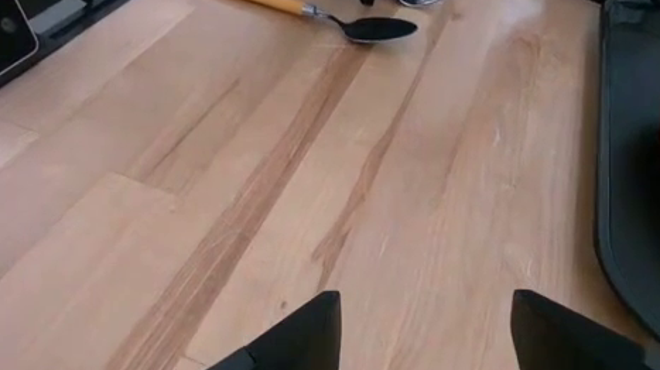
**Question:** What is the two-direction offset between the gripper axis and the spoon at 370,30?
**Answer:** Left 1.8 centimeters, then up 7.8 centimeters

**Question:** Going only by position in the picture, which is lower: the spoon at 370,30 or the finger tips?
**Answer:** The finger tips

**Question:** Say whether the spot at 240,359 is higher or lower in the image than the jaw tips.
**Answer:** Lower

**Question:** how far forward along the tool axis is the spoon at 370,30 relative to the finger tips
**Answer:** 30.4 centimeters

